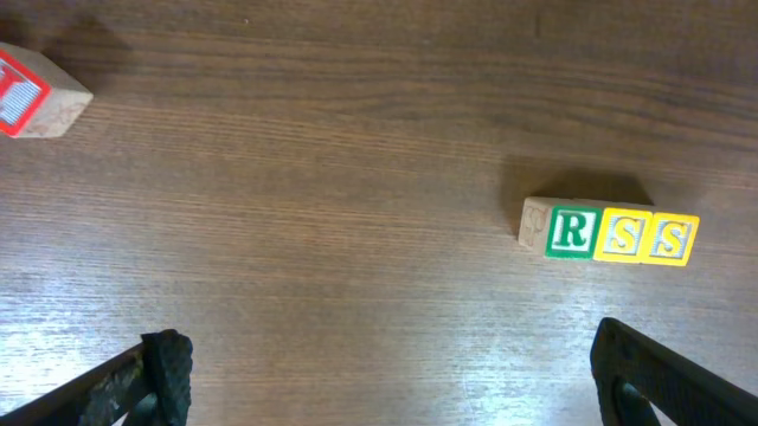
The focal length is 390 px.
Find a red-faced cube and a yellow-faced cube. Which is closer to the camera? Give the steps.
Red-faced cube: at (45, 98), depth ≈ 16.5 cm
Yellow-faced cube: at (672, 231), depth ≈ 21.7 cm
Comparison: 16.5 < 21.7
Closer to the camera: red-faced cube
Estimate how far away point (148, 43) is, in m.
0.192
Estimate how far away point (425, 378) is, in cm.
25.3
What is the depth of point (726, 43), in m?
0.230
